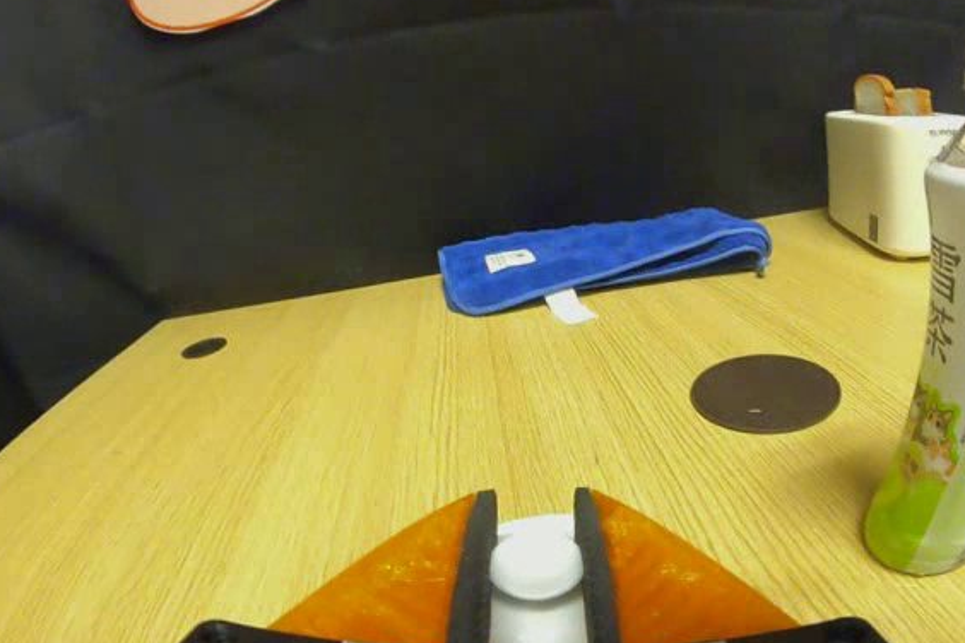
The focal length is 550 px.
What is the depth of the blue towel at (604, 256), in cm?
52.8
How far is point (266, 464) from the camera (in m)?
0.29
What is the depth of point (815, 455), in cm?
22.8
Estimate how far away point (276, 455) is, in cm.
30.0
